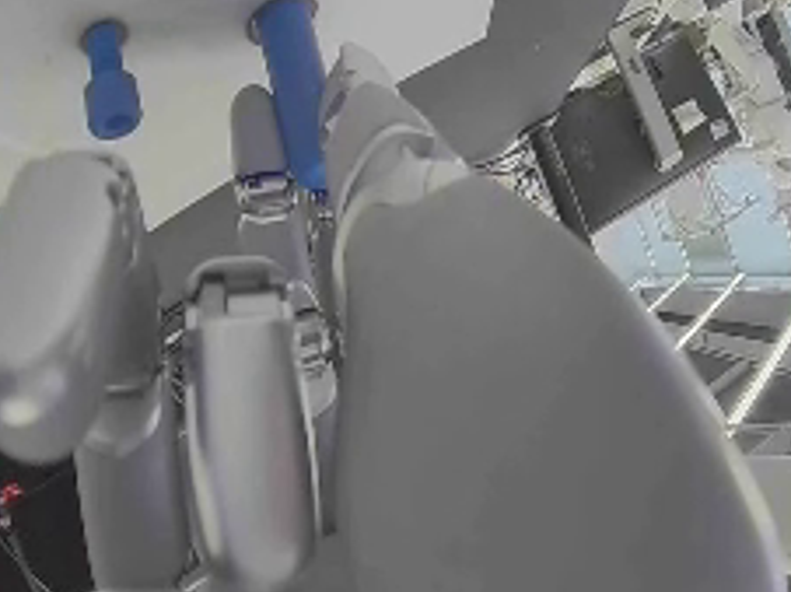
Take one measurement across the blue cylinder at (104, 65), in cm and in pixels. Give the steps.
Actual span ≈ 2.2 cm
Edges: (97, 26), (119, 136)
Apparent span = √((119 - 97)² + (136 - 26)²) = 112 px
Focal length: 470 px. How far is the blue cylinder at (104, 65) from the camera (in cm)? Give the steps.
Depth = focal length · actual span / apparent span = 470 · 2.2 / 112 = 9.2 cm
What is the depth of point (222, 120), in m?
0.167
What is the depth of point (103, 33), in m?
0.089
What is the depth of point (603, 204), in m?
1.343
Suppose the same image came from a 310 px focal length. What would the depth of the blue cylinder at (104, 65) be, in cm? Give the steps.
Depth = focal length · actual span / apparent span = 310 · 2.2 / 112 = 6.1 cm
